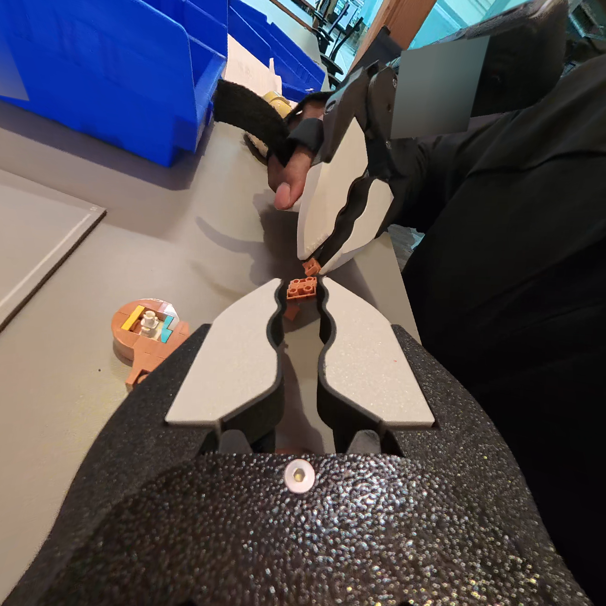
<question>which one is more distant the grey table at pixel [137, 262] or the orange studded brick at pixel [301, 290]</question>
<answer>grey table</answer>
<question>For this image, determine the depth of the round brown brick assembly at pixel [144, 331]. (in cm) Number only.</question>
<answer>13.3</answer>
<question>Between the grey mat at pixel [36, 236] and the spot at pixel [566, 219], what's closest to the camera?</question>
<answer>grey mat at pixel [36, 236]</answer>
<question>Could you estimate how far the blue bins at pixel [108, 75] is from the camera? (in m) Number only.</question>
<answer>0.173</answer>
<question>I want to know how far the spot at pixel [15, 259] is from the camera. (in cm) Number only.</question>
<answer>13.5</answer>
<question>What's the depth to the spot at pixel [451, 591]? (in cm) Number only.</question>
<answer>3.7</answer>
